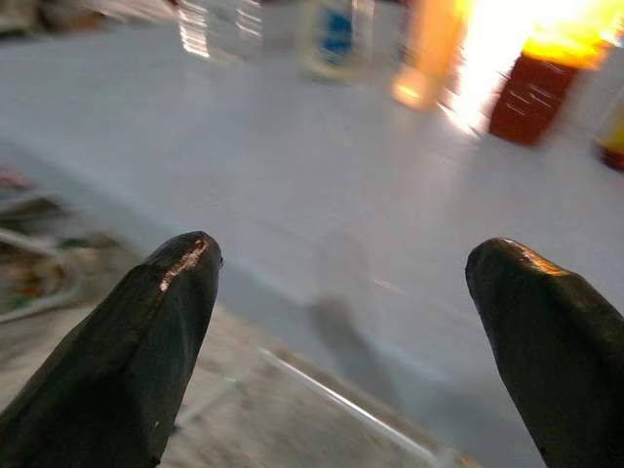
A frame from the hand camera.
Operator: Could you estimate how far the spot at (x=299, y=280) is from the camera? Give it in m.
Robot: Approx. 0.184 metres.
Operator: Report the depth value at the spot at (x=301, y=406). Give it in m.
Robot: Approx. 0.874 metres.
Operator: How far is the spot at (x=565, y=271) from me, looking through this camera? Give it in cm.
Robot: Approx. 7.6 centimetres.
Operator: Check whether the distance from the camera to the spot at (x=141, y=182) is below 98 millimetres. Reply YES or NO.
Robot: NO.
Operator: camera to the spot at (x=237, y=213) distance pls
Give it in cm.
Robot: Approx. 21.7 centimetres.
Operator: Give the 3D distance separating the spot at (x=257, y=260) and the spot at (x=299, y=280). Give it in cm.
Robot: Approx. 2.3 centimetres.
